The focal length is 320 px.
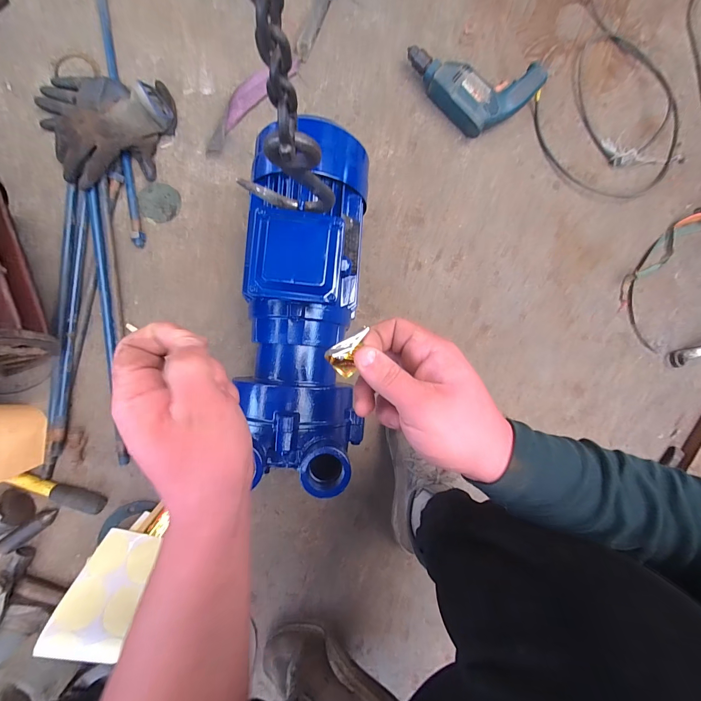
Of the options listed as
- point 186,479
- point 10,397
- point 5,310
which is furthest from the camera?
point 10,397

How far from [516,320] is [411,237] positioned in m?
0.276

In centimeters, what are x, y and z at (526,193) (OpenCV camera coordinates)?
(36.9, -32.9, 68.1)

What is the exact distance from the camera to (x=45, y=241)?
0.591 meters

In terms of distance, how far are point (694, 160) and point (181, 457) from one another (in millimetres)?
1117

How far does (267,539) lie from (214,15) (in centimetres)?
102.7

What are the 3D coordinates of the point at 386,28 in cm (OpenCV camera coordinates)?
(7.5, -66.0, 66.5)

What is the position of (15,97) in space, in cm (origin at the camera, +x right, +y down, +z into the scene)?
(-61.9, -46.7, 60.1)

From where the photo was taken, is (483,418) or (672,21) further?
(672,21)

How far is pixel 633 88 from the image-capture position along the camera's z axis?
715mm

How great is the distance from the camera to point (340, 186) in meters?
0.474

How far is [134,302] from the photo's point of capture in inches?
23.63

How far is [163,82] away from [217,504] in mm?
779

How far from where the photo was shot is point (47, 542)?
22.35 inches

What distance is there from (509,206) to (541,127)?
19.7 centimetres

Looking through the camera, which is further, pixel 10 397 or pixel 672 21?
pixel 672 21

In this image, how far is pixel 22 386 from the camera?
57.7 cm

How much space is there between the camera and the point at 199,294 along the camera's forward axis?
617mm

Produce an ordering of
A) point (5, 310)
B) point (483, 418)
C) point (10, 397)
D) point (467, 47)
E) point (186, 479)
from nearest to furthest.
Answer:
point (186, 479) < point (483, 418) < point (5, 310) < point (10, 397) < point (467, 47)

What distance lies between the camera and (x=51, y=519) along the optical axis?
564mm

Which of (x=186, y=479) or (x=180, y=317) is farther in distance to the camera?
(x=180, y=317)

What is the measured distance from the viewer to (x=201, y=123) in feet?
2.057

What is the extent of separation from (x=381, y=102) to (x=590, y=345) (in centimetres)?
66.6
